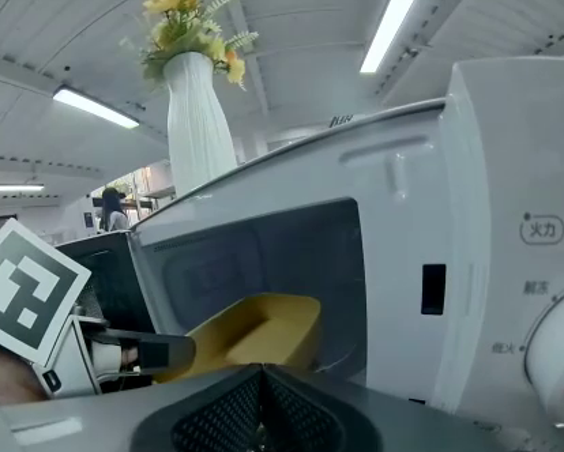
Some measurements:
(1) Quick one: depth of the point at x=97, y=147? Use a full sentence.
Solution: The z-distance from the camera to the point at x=97, y=147 is 279.5cm.
(2) Find the distance between the point at x=316, y=102 and the point at x=161, y=248. Use a full sentence.
Solution: A straight line from the point at x=316, y=102 to the point at x=161, y=248 would be 398.2cm long.
(3) Relative to the camera, is the point at x=90, y=313 nearer than the point at x=363, y=130? Return a boolean.
Solution: false
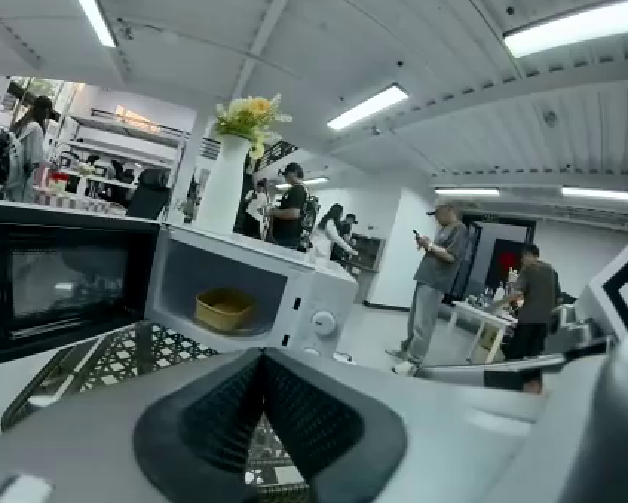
(4) Quick one: depth of the point at x=360, y=247? Use a full sentence.
Solution: The z-distance from the camera to the point at x=360, y=247 is 457.5cm.
(5) Find the distance between the point at x=360, y=247 and the point at x=92, y=368. Use a full sentence.
Solution: A straight line from the point at x=360, y=247 to the point at x=92, y=368 would be 453.5cm long.
(6) Relative to the camera, is the point at x=305, y=404 nearer than the point at x=319, y=73? Return a boolean.
Solution: true
